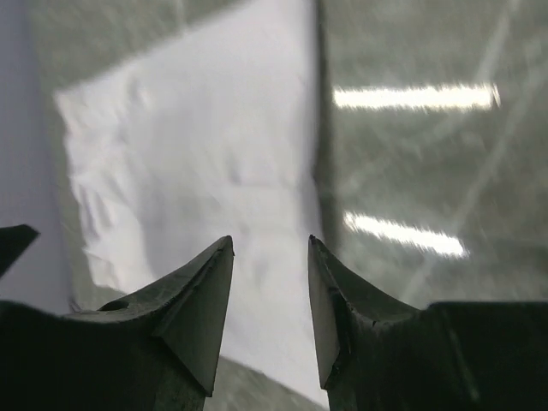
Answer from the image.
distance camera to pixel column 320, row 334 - 10.1 cm
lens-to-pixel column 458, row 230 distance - 16.6 cm
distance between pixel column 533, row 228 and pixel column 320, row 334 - 11.1 cm
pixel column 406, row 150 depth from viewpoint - 17.6 cm
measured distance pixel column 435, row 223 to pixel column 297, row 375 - 17.0 cm
